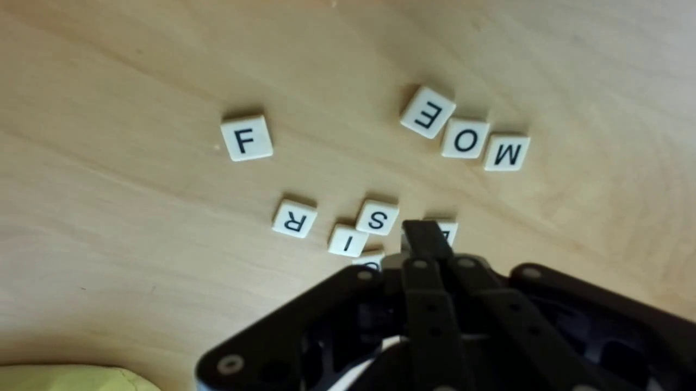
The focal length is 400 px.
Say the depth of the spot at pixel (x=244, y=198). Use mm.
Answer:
197
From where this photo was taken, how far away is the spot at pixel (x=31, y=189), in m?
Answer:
0.183
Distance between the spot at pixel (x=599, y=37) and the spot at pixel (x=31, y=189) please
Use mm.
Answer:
259
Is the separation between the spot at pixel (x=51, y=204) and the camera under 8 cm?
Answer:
Nope
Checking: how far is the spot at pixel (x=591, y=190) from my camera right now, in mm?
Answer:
218
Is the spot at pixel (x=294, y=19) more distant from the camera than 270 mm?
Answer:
Nope
